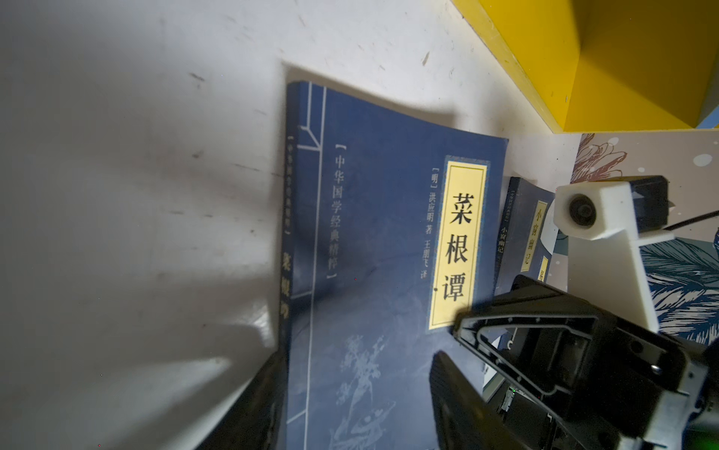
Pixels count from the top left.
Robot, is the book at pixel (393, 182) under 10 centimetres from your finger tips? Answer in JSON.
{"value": true}
